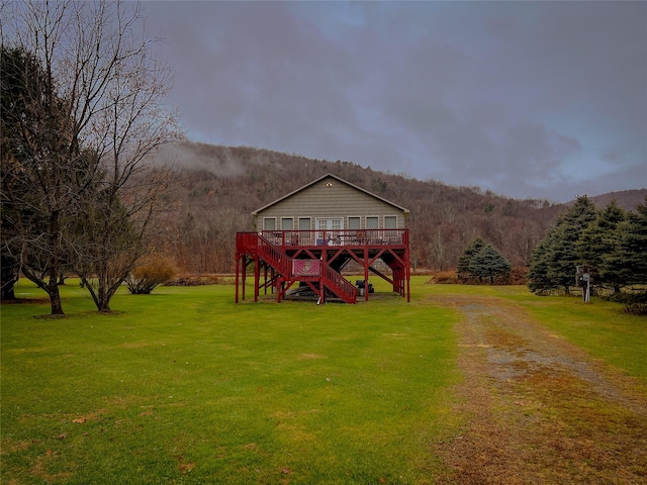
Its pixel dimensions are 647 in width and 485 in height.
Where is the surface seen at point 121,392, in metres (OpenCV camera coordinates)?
(-3.56, 2.65, 7.17)

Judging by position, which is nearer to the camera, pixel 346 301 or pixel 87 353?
pixel 87 353

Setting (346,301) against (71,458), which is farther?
(346,301)

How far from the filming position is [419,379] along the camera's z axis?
8.09 meters

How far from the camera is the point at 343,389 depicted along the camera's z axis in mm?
7367

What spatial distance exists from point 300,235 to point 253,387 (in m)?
20.0

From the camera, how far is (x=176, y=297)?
91.9 feet

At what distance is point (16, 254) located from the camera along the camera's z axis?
61.9 feet

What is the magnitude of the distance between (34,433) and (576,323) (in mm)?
16914

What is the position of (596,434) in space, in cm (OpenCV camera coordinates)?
(370, 260, 549)

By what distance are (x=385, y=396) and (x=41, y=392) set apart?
598cm

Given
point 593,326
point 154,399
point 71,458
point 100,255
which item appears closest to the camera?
point 71,458

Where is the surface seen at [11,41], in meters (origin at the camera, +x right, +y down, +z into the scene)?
(-12.59, -8.10, 16.41)

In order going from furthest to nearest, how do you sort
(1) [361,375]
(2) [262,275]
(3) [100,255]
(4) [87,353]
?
(2) [262,275]
(3) [100,255]
(4) [87,353]
(1) [361,375]

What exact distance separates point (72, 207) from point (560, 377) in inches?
674

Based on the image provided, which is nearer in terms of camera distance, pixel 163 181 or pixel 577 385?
pixel 577 385

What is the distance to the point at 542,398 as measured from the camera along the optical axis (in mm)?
6996

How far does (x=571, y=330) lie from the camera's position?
13953mm

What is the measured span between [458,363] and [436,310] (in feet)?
34.7

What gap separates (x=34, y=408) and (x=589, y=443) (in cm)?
800

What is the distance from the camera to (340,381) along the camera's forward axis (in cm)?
787

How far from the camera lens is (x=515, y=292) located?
1288 inches

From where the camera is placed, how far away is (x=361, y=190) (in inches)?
1108
